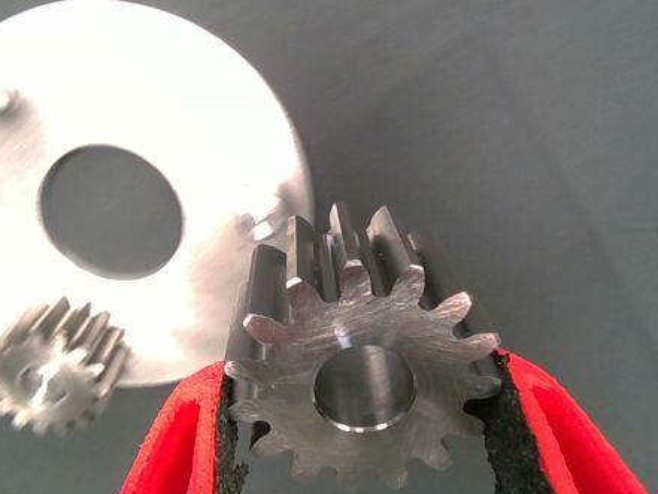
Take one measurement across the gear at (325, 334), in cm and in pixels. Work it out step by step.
True size ≈ 4.5 cm
Edges: (254, 258), (447, 466)
Apparent size = sqrt((447 - 254)^2 + (466 - 258)^2) = 284 px
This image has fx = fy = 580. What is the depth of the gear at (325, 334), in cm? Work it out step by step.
Distance from the camera = focal length * true size / apparent size = 580 * 4.5 / 284 = 9.2 cm
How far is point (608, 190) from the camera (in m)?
0.204
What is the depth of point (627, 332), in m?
0.225
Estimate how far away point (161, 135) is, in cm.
18.9
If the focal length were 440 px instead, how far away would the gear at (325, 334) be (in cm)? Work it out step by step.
Distance from the camera = focal length * true size / apparent size = 440 * 4.5 / 284 = 7.0 cm
